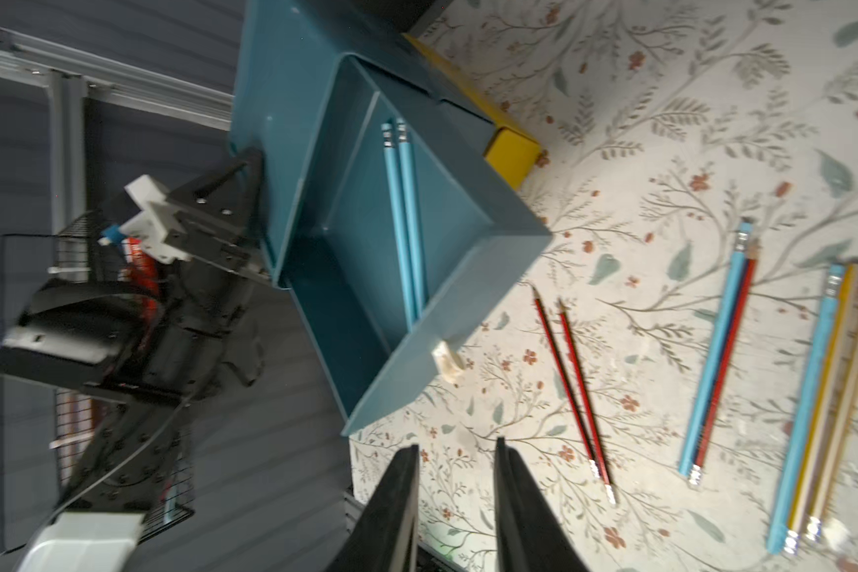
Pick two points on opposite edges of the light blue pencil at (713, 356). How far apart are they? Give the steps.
True size ≈ 18.9 cm
Edge pixels: (683, 475), (748, 222)
Size in pixels = √((748 - 683)² + (475 - 222)²) = 261 px
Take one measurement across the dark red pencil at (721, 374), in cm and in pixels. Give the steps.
True size ≈ 17.9 cm
Edge pixels: (694, 485), (755, 242)
Size in pixels = √((755 - 694)² + (485 - 242)²) = 251 px
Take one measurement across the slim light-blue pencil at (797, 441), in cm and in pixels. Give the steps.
True size ≈ 18.8 cm
Edge pixels: (772, 553), (838, 264)
Size in pixels = √((838 - 772)² + (553 - 264)²) = 296 px
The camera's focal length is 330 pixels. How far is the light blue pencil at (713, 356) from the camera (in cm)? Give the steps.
Depth = focal length × true size / size in pixels = 330 × 18.9 / 261 = 23.9 cm
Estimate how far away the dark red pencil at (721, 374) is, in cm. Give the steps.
Depth = focal length × true size / size in pixels = 330 × 17.9 / 251 = 23.5 cm
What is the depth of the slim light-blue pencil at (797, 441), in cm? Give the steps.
Depth = focal length × true size / size in pixels = 330 × 18.8 / 296 = 21.0 cm
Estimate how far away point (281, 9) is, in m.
0.253
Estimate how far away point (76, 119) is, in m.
0.490
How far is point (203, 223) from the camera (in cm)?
27.7
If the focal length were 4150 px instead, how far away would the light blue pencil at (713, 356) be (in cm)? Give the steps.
Depth = focal length × true size / size in pixels = 4150 × 18.9 / 261 = 300.5 cm
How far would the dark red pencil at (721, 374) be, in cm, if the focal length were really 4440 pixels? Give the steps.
Depth = focal length × true size / size in pixels = 4440 × 17.9 / 251 = 316.6 cm
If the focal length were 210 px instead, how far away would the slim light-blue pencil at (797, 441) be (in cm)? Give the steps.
Depth = focal length × true size / size in pixels = 210 × 18.8 / 296 = 13.3 cm
